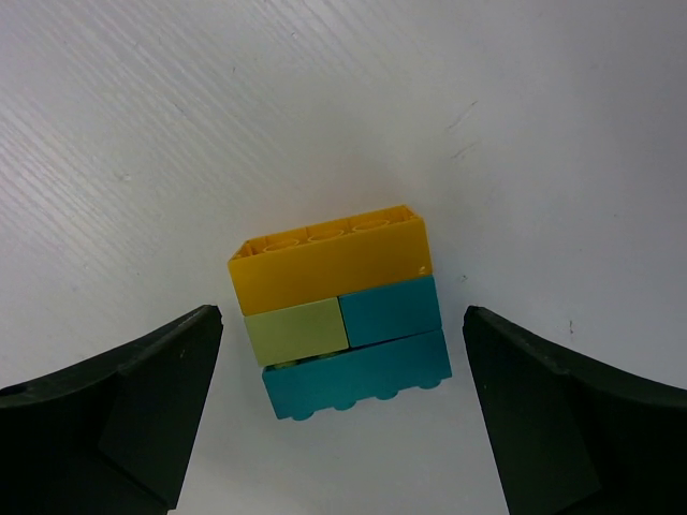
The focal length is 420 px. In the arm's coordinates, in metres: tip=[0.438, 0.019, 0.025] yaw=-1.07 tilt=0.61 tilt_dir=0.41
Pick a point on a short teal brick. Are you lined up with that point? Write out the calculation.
Short teal brick: at (399, 310)
Where the gripper would land if lowered vertically: (339, 314)
Offset right in the picture ~ 0.019 m
Offset up in the picture ~ 0.006 m
Picture right, in the arm's axes = (cos(yaw), sin(yaw)) = (cos(-1.07), sin(-1.07)) = (0.480, -0.877)
Picture up, in the arm's axes = (-sin(yaw), cos(yaw)) = (0.877, 0.480)
Move = offset right * picture right + offset up * picture up = 0.019 * (0.480, -0.877) + 0.006 * (0.877, 0.480) = (0.014, -0.014) m
New position = tip + move = (0.438, 0.019) + (0.014, -0.014) = (0.452, 0.005) m
Length of the move = sqrt(0.014**2 + (-0.014)**2) = 0.01980 m
Lined up (within 0.02 m)? 0.01980 < 0.02, so yes
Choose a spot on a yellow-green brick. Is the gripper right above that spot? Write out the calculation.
Yellow-green brick: at (302, 332)
Where the gripper would land if lowered vertically: (339, 314)
Offset right in the picture ~ -0.013 m
Offset up in the picture ~ -0.001 m
Picture right, in the arm's axes = (cos(yaw), sin(yaw)) = (cos(-1.07), sin(-1.07)) = (0.480, -0.877)
Picture up, in the arm's axes = (-sin(yaw), cos(yaw)) = (0.877, 0.480)
Move = offset right * picture right + offset up * picture up = -0.013 * (0.480, -0.877) + (-0.001) * (0.877, 0.480) = (-0.007, 0.011) m
New position = tip + move = (0.438, 0.019) + (-0.007, 0.011) = (0.431, 0.030) m
Length of the move = sqrt((-0.007)**2 + 0.011**2) = 0.013 m
Lined up (within 0.02 m)? 0.013 < 0.02, so yes
